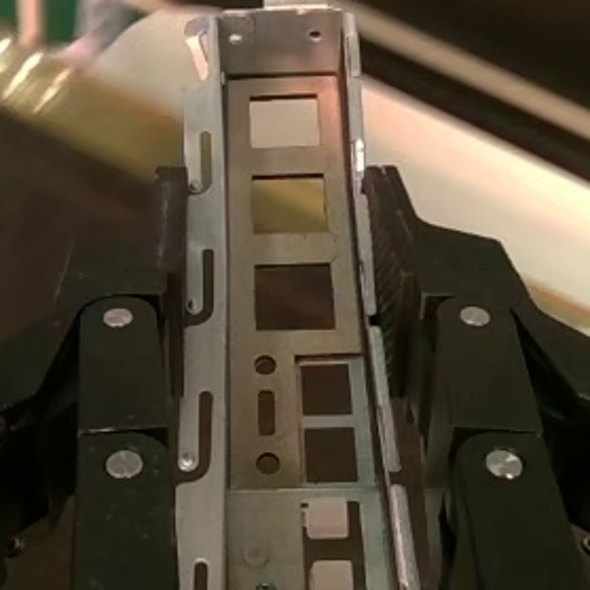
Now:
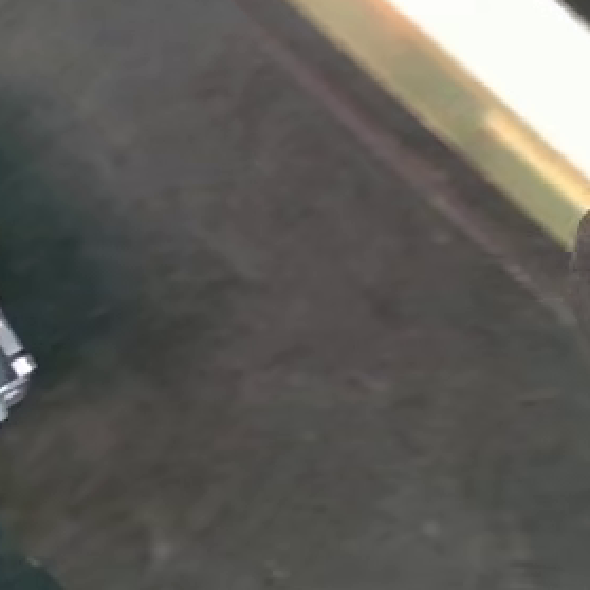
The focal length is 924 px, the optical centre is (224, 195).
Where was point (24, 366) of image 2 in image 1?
out of view
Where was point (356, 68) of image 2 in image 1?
[117, 168]
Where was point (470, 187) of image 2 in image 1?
hidden
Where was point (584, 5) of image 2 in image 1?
out of view
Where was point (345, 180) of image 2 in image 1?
hidden
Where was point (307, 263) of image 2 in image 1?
hidden
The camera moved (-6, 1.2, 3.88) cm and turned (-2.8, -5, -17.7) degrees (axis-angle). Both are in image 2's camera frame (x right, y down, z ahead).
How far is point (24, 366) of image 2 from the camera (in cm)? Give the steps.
In image 1: out of view, so can't triangulate
Depth by eye: about 27.4 cm
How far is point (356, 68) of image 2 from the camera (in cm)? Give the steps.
In image 1: (117, 168)
Lens distortion: small
With the camera's turn undone = (117, 168) rotated by (2.8, 5, 17.7) degrees = (217, 105)
Shift in x = 217 - 356 = -139 px
Pixels from centre = 217 - 224 = -7 px
Depth = (focal length * move right - pixels from centre * move ahead) / shift = (924 * (-6) - (-7) * 3.88) / (-139) = (-5544 - (-27.16)) / (-139) = -5516.84 / (-139) = 39.7 cm
